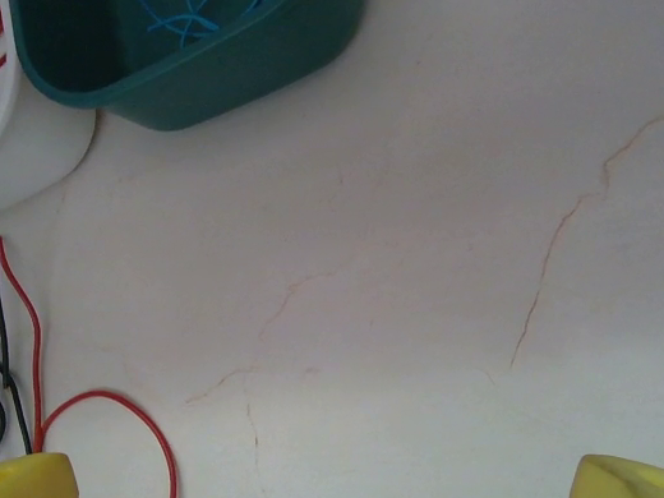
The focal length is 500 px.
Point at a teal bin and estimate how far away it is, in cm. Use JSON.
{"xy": [91, 52], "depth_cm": 26.3}
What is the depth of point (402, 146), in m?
0.23
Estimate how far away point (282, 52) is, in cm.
21.1
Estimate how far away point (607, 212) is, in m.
0.19
